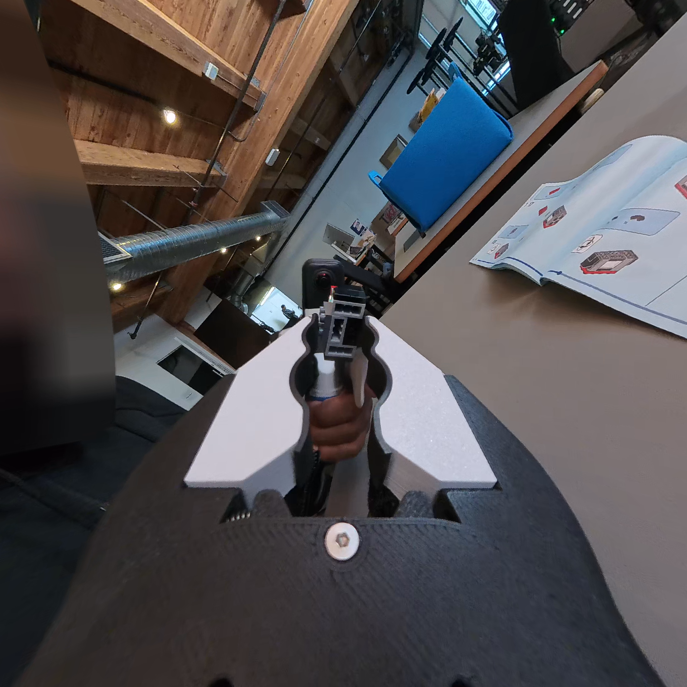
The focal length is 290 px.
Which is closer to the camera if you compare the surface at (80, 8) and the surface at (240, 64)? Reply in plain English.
The surface at (80, 8).

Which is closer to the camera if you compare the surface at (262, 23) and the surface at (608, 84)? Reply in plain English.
The surface at (608, 84).

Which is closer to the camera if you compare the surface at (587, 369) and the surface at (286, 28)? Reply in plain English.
The surface at (587, 369).

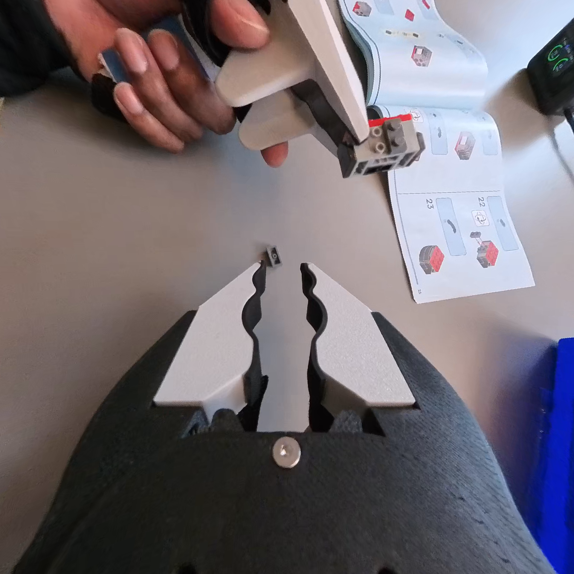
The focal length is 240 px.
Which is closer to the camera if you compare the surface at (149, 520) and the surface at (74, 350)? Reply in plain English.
The surface at (149, 520).

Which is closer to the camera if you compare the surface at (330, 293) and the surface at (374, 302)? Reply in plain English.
The surface at (330, 293).

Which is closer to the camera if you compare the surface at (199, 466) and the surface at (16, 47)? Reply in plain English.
The surface at (199, 466).

